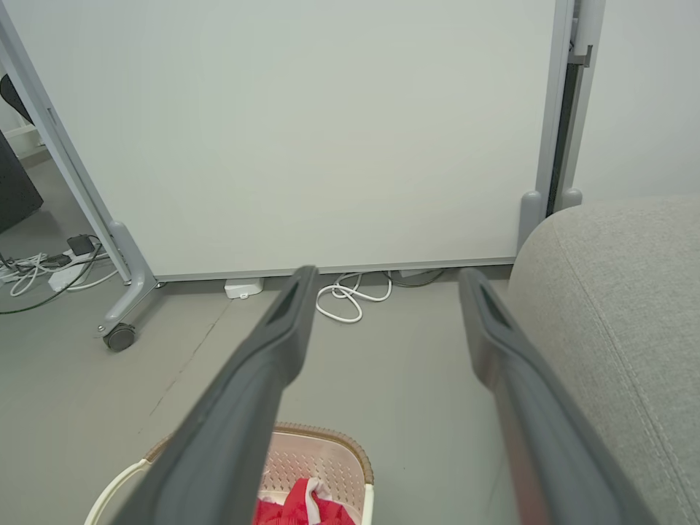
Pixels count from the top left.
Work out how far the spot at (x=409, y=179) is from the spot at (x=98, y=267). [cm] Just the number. 108.3
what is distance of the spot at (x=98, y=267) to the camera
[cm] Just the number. 123.0
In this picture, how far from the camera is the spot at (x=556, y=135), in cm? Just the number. 61.8
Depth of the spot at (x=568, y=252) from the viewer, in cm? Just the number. 35.5
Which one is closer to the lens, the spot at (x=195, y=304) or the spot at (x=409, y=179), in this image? spot at (x=409, y=179)
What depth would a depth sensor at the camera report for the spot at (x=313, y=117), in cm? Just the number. 67.1
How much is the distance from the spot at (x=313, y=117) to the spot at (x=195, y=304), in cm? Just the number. 58.5
